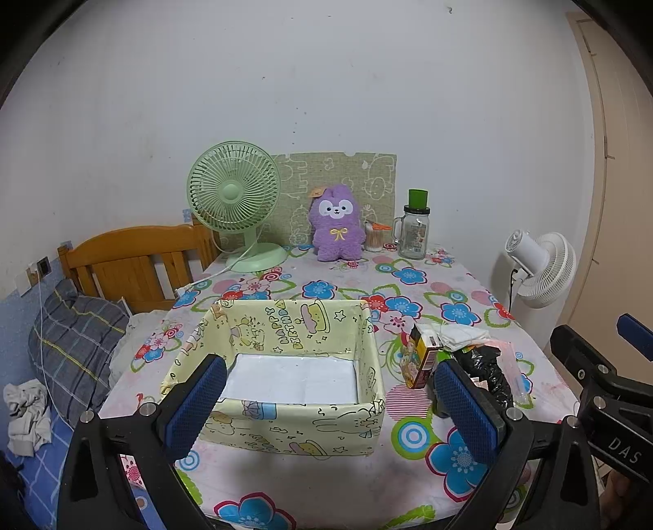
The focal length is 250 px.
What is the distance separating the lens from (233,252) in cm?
67.4

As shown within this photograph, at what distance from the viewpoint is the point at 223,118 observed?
22.64 inches

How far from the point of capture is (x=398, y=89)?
21.65 inches

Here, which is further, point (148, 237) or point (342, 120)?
point (148, 237)

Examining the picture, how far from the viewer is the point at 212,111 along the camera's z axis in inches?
22.01

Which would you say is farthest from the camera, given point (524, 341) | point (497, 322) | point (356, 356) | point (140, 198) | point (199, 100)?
point (140, 198)

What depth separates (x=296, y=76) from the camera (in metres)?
0.53

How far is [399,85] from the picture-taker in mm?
541

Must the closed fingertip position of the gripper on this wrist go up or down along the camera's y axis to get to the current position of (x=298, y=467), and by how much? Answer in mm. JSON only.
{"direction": "down", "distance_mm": 147}

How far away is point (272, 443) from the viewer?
7.75 inches

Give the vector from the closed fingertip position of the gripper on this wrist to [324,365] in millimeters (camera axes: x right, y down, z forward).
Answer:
(-5, 70, 188)

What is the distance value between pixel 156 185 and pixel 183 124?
0.23 meters

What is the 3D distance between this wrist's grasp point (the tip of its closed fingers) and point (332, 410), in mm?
66

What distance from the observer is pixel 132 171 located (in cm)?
61.0

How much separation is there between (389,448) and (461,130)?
842 millimetres

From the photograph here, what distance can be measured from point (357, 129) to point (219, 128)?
1.340ft

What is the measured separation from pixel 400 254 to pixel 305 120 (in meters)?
0.47

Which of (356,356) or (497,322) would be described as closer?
(356,356)

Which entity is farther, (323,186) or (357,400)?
(323,186)

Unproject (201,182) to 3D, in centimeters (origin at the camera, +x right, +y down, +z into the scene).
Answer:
(-27.6, -22.3, 46.3)

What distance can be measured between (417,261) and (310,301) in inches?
17.05

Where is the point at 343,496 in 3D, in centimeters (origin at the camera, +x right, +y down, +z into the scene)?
(1.3, 19.6, 17.1)

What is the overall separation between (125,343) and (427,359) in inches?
30.66

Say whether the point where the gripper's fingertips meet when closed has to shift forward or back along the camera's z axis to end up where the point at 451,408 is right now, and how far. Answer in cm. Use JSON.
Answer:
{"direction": "back", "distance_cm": 4.6}

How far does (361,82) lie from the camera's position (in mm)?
542

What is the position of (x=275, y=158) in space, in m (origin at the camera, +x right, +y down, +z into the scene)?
(-0.155, -0.366, 0.650)

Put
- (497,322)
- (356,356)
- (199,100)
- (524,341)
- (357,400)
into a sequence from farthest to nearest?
1. (199,100)
2. (497,322)
3. (524,341)
4. (356,356)
5. (357,400)
